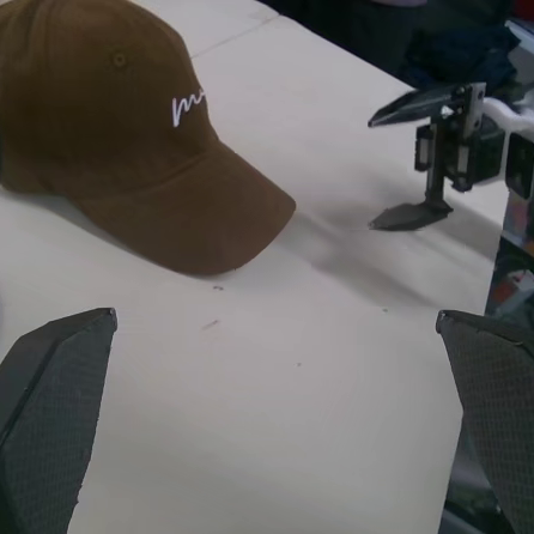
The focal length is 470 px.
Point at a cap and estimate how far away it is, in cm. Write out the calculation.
Position in the image: (115, 132)
Endpoints: (82, 212), (174, 31)
Span in the image = √((174 − 82)² + (212 − 31)²) = 203 px
Actual span ≈ 13.4 cm
Distance = focal length × actual span / span in the image = 470 × 13.4 / 203 = 31.0 cm
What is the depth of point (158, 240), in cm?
32.4
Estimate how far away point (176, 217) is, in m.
0.33
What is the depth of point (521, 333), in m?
0.08
